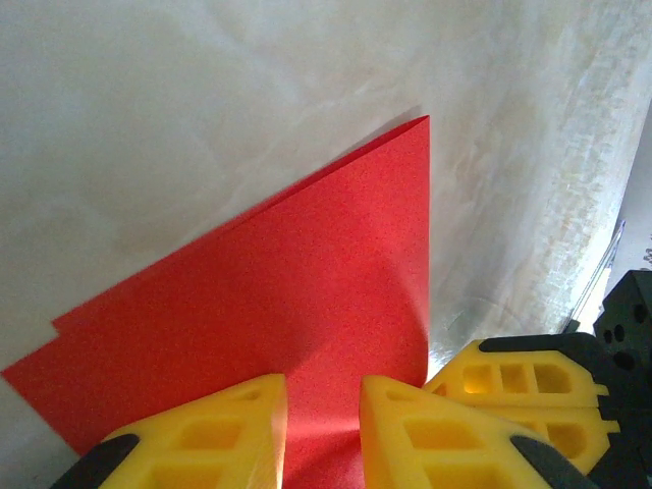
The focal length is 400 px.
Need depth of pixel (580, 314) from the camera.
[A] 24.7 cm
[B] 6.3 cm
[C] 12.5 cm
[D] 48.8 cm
D
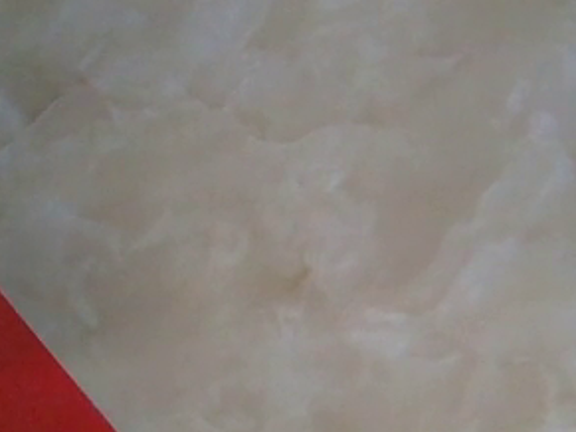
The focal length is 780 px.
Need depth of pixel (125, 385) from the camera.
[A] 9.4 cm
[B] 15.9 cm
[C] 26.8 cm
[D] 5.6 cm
C
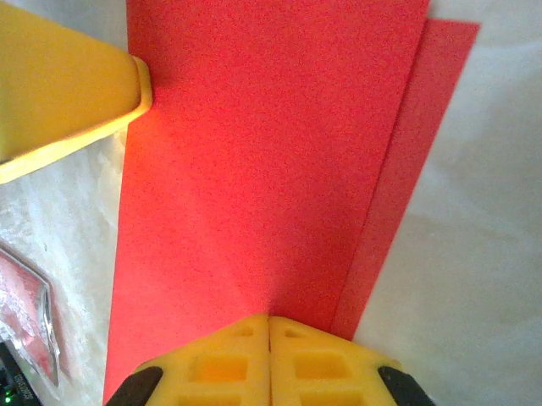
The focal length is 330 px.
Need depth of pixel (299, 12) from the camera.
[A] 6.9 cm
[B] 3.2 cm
A
